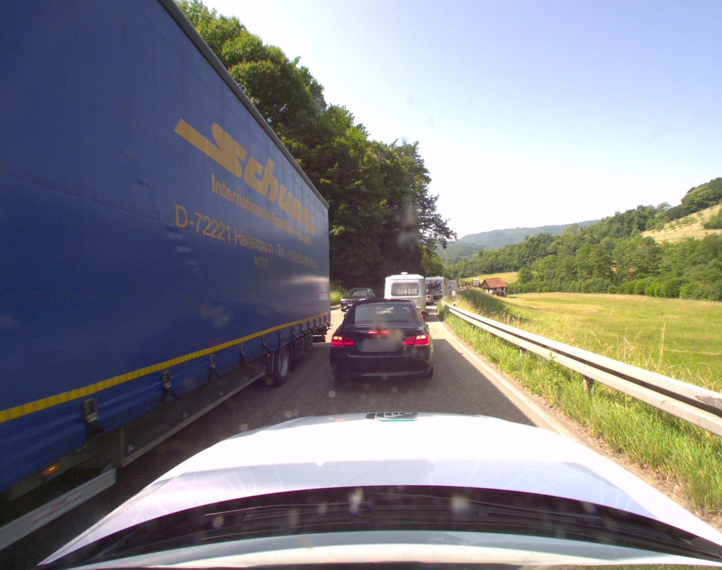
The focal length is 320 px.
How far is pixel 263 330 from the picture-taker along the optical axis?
4628 millimetres

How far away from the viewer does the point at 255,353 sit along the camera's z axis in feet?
14.1

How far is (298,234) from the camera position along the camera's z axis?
6.39 meters

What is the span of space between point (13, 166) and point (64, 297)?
83cm

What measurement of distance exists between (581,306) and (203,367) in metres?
89.8

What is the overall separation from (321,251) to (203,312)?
17.0 ft

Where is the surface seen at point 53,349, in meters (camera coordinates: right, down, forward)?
(-1.66, 0.35, 1.90)

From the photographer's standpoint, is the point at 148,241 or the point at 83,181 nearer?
the point at 83,181

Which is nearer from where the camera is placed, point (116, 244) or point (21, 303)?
point (21, 303)

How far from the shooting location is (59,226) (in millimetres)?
1940

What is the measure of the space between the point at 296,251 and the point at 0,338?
441 centimetres

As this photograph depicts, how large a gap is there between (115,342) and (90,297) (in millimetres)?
341

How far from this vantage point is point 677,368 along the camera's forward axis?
22.6 metres

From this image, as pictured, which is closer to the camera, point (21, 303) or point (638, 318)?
point (21, 303)

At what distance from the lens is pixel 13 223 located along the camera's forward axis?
2029mm

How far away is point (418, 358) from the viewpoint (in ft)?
15.4

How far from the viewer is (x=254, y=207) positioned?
4475mm

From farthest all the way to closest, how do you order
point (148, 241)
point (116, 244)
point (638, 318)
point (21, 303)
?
point (638, 318)
point (148, 241)
point (116, 244)
point (21, 303)

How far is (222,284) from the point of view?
354 cm

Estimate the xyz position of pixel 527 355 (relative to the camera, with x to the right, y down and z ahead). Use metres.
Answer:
(2.94, 1.22, 5.37)

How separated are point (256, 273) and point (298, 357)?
2661 mm

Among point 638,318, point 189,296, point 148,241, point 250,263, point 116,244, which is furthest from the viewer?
point 638,318

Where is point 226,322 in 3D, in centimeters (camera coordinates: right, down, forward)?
(-143, 41, 358)
